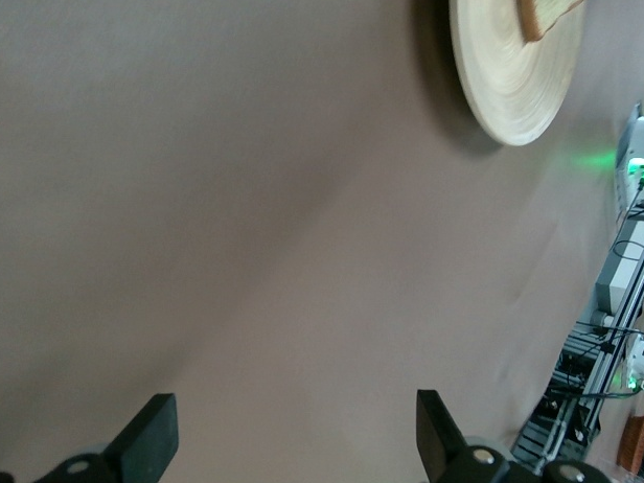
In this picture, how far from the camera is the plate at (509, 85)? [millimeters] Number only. 486
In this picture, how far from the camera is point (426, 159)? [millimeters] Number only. 423
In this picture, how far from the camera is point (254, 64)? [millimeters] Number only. 278
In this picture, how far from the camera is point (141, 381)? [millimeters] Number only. 258
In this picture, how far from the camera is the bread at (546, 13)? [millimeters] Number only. 481
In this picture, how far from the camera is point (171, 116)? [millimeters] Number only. 246
